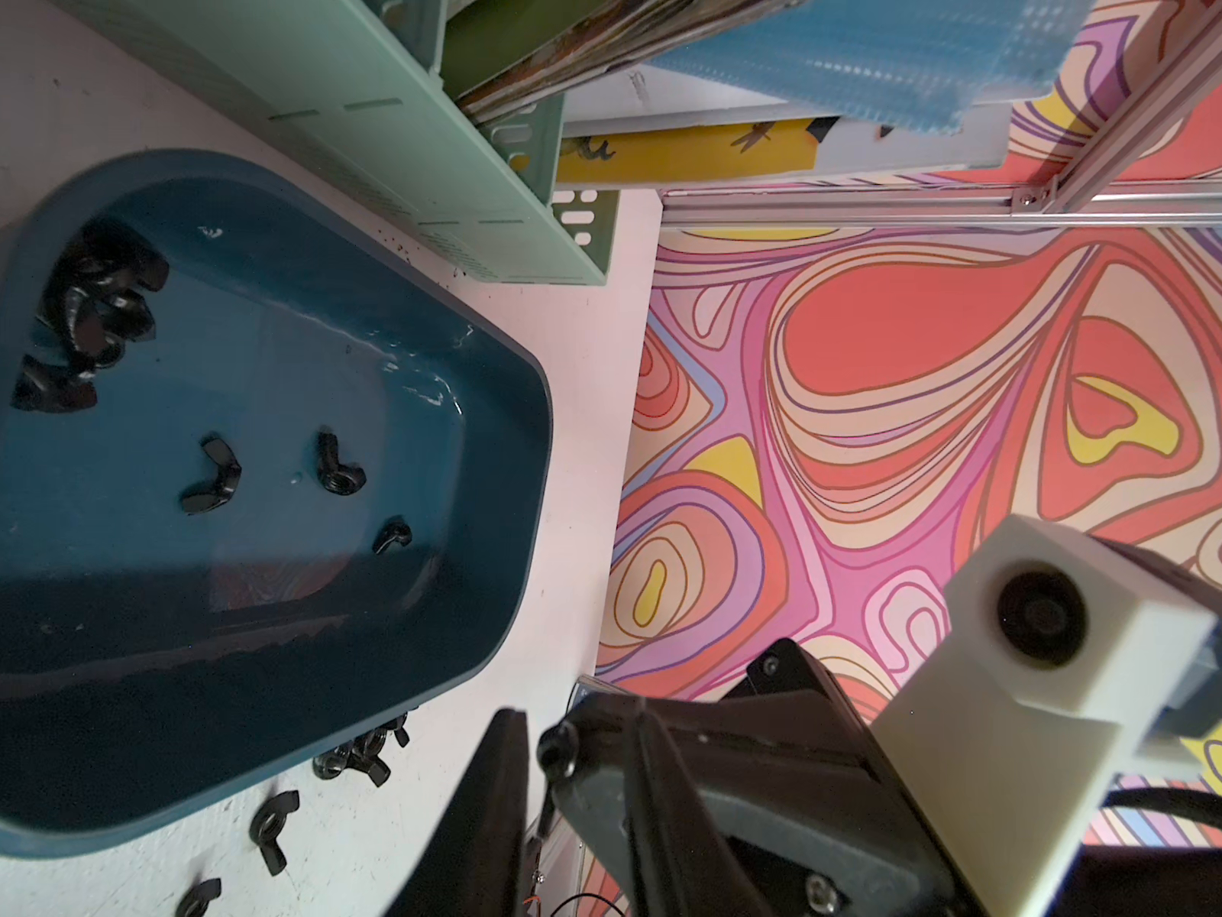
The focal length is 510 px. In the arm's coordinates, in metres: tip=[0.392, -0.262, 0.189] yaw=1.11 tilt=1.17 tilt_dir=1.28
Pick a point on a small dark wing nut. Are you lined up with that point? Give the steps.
Small dark wing nut: pixel (370, 756)
Where the gripper would land if it went straight down: (72, 556)
Error right in the image ≈ 0.094 m
Error up in the image ≈ -0.167 m
Image right, in the arm's axes = (cos(yaw), sin(yaw)) = (cos(1.11), sin(1.11)) = (0.445, 0.896)
Image up, in the arm's axes = (-sin(yaw), cos(yaw)) = (-0.896, 0.445)
Move = error right × image right + error up × image up = 0.094 × (0.445, 0.896) + (-0.167) × (-0.896, 0.445) = (0.191, 0.010) m
Goal = tip + move = (0.392, -0.262) + (0.191, 0.010) = (0.583, -0.252) m
Length of the move = √(0.191² + 0.010²) = 0.191 m
Lined up (within 0.02 m)? 0.191 ≥ 0.02, so no
